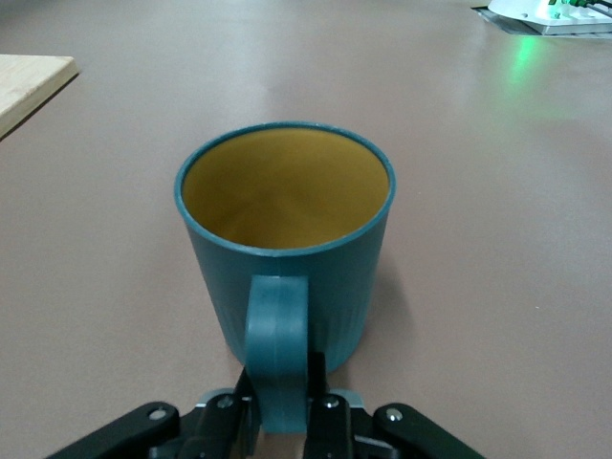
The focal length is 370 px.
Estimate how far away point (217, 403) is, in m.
0.117
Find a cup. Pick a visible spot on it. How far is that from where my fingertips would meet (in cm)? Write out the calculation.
Where the fingertips would meet: pixel (285, 373), depth ≈ 16.4 cm
Cup: pixel (283, 203), depth ≈ 16.6 cm
Ahead = object depth - fingertip depth = 16.6 - 16.4 = 0.2 cm
Right of the fingertips ≈ -0.1 cm
Down from the fingertips ≈ -7.6 cm
Distance = sqrt(ahead^2 + right^2 + down^2) = sqrt(0.2^2 + (-0.1)^2 + (-7.6)^2) = 7.6 cm
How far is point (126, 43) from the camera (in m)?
0.522
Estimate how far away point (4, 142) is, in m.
0.319
